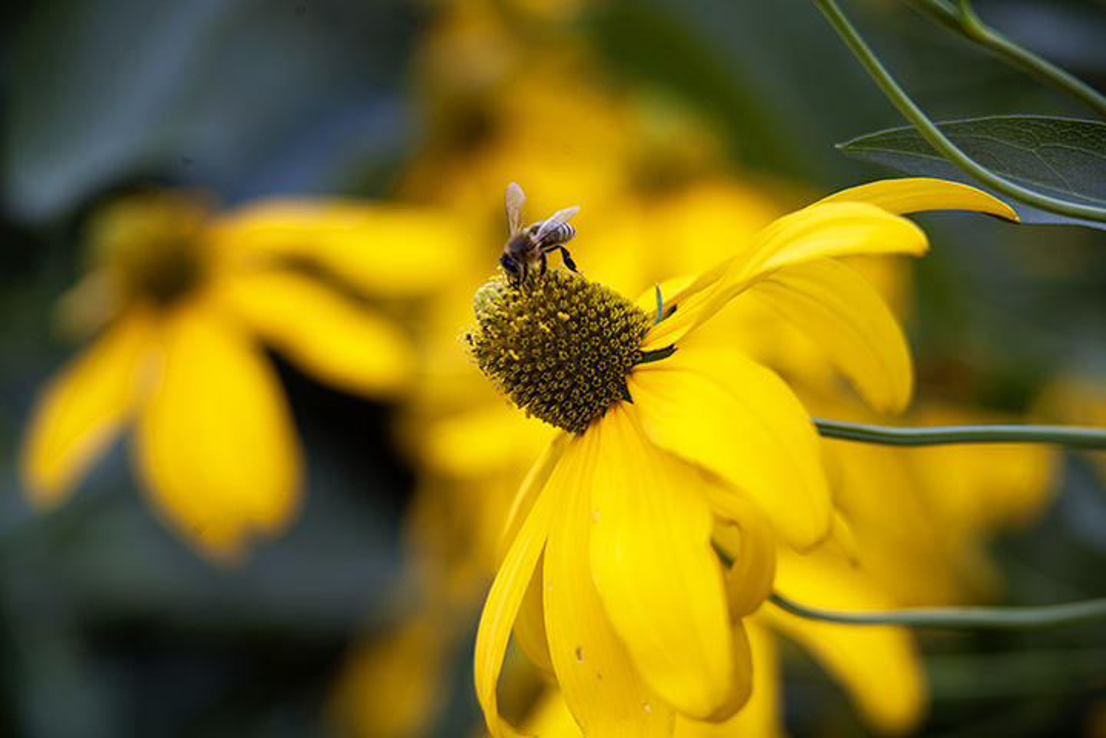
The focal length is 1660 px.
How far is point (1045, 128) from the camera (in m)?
0.17
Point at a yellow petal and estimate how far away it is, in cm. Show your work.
Position in the image: (659, 566)
Edges: (613, 406), (702, 717)
Size in pixels = sqrt((702 - 613)^2 + (717 - 406)^2) = 323 px
Real size ≈ 3.4 cm
Depth = focal length * real size / size in pixels = 1660 * 3.4 / 323 = 17.5 cm
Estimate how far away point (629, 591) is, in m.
0.17
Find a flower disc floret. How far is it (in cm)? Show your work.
Position in the image: (556, 345)
Edges: (476, 317), (629, 369)
Size in pixels = sqrt((629 - 476)^2 + (369 - 317)^2) = 162 px
Real size ≈ 2.1 cm
Depth = focal length * real size / size in pixels = 1660 * 2.1 / 162 = 21.5 cm
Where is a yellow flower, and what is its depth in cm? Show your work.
Position in the image: (678, 462)
Edges: (503, 734), (871, 185)
Size in pixels = sqrt((871 - 503)^2 + (734 - 185)^2) = 661 px
Real size ≈ 7.2 cm
Depth = focal length * real size / size in pixels = 1660 * 7.2 / 661 = 18.1 cm
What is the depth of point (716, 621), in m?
0.17
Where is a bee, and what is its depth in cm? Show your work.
Position in the image: (533, 237)
Edges: (519, 283), (521, 188)
Size in pixels = sqrt((521 - 519)^2 + (283 - 188)^2) = 95 px
Real size ≈ 1.3 cm
Depth = focal length * real size / size in pixels = 1660 * 1.3 / 95 = 22.7 cm
